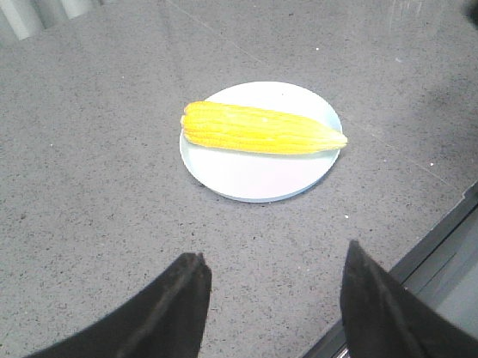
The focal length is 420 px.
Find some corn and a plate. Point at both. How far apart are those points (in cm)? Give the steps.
Corn: pixel (212, 124), depth ≈ 45.0 cm
Plate: pixel (256, 178), depth ≈ 45.6 cm
Gap in the image plane ≈ 7.3 cm
Depth gap = 45.6 − 45.0 = 0.6 cm
Total distance = √(gap in the image plane² + depth gap²) = √(7.3² + 0.6²) = 7.3 cm
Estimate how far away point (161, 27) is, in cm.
66.2
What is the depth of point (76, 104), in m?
0.556
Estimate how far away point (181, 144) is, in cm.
46.8
